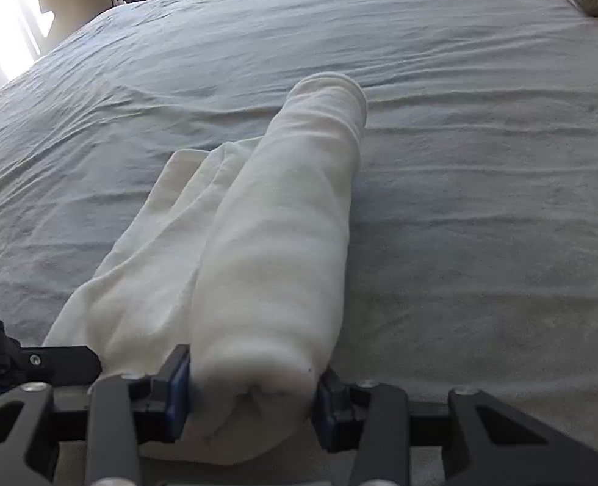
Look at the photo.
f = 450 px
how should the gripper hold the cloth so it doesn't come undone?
gently squeeze the rolled part from both sides
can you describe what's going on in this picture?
a black gripper has its two jaws on either side of a partly rolled white cloth. the cloth is lying on a wrinkled grey cover, with a loose part still spread out to the left. bright light is coming in at the top left corner.
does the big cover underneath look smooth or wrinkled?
wrinkled, with soft creases across it
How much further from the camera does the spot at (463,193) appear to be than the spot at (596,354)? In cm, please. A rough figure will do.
11 cm.
